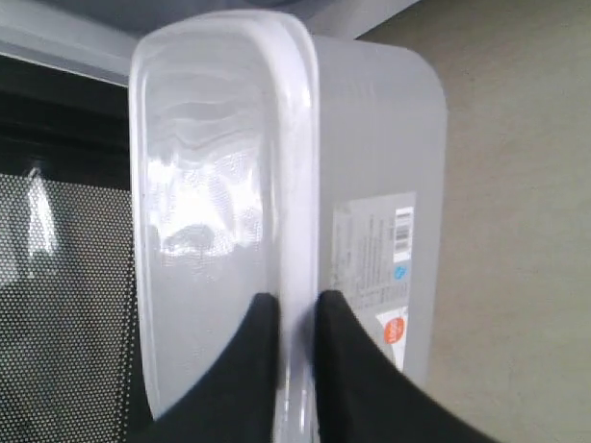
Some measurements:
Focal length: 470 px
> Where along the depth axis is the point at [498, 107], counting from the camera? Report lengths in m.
I'd estimate 0.211 metres.
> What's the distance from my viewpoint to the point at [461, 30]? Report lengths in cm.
Looks like 23.0 centimetres.
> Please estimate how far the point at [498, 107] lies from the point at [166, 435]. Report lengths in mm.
Somewhere around 199 millimetres.
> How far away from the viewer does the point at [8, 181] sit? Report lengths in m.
About 0.273 metres.
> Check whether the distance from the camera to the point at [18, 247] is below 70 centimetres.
Yep
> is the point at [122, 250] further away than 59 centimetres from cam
Nope
